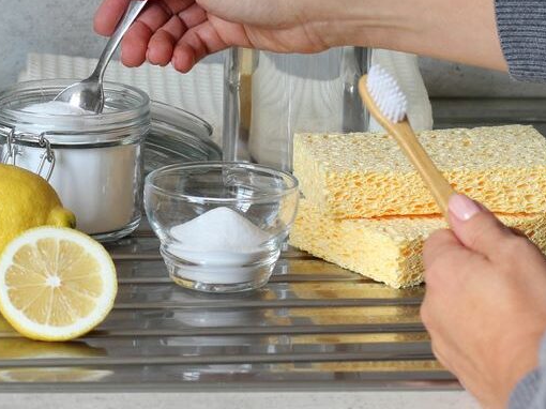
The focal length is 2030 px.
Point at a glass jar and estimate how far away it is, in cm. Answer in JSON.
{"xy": [78, 150], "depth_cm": 122.9}
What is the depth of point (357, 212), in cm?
120.8
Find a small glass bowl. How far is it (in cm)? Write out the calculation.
Pixel: (223, 231)
Edges: (143, 210), (290, 228)
Size in the image = √((290 - 143)² + (228 - 210)²) = 148 px
Real size ≈ 8.5 cm
Depth = focal length · real size / size in the image = 2030 · 8.5 / 148 = 116.6 cm
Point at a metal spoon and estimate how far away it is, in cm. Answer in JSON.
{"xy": [92, 82], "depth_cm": 127.1}
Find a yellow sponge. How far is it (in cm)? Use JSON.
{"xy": [453, 153], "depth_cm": 124.7}
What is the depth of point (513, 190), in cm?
121.7
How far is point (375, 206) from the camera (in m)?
1.203
